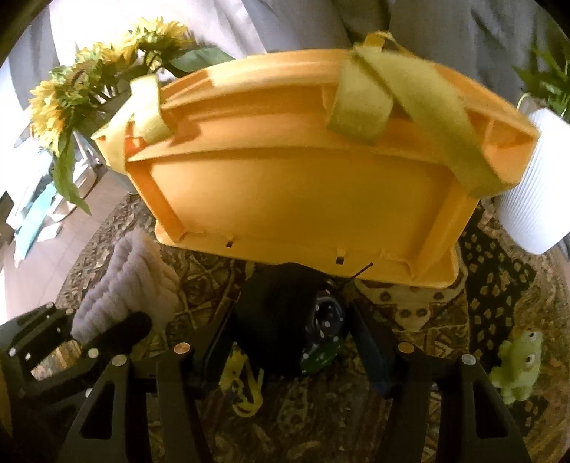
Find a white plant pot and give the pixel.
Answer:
(545,194)

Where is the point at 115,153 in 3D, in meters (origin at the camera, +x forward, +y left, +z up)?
(0.120, 0.118, 0.055)

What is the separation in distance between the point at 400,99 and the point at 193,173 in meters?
0.131

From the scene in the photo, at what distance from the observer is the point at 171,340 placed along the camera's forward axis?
0.157m

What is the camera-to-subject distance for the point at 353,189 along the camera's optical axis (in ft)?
0.391

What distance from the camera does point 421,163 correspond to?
9.1cm

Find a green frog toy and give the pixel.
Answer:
[516,365]

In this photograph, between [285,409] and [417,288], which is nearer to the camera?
[285,409]

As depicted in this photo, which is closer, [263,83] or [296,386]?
[263,83]

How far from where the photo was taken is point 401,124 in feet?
0.235

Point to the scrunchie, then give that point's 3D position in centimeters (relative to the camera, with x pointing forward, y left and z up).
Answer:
[127,284], at (10.6, 9.2, -2.9)

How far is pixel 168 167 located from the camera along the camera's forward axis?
146mm

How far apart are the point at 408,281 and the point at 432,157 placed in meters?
0.104

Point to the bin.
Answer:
[308,194]

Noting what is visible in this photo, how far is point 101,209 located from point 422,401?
1.592 feet

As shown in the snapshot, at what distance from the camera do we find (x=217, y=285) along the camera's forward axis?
185 mm

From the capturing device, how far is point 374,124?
70 mm

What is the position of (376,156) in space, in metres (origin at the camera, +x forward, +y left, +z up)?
(0.099, -0.043, 0.036)

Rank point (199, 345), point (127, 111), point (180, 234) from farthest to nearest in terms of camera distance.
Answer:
point (180, 234) > point (127, 111) > point (199, 345)

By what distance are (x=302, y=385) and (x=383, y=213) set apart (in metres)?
0.121

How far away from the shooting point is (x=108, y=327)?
92 millimetres
